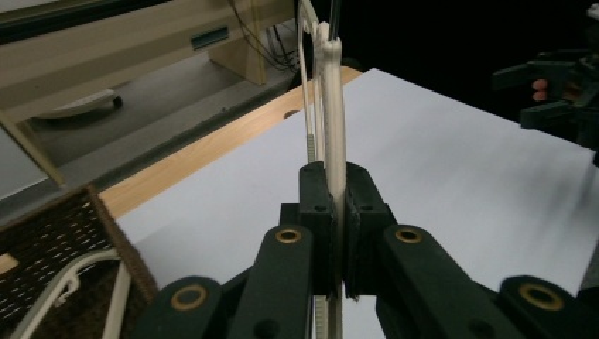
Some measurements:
how far away is the point at x=92, y=189 from the camera in this shot -> It's 32.8 cm away.
The point at x=230, y=194 — depth? -> That's 47.3 cm.
For this image, determine the depth of the point at x=223, y=185. -> I'd say 48.6 cm.
Can you tell how far the point at x=60, y=69 is from the camera? -> Roughly 116.6 cm from the viewpoint.
For this image, determine the depth of the point at x=441, y=221. -> Somewhere near 42.3 cm.
What's the distance to the point at x=125, y=69 from the camera position? -> It's 132.8 cm away.
Compute the depth of the point at x=300, y=315 in camera coordinates. -> The point at x=300, y=315 sits about 5.1 cm away.
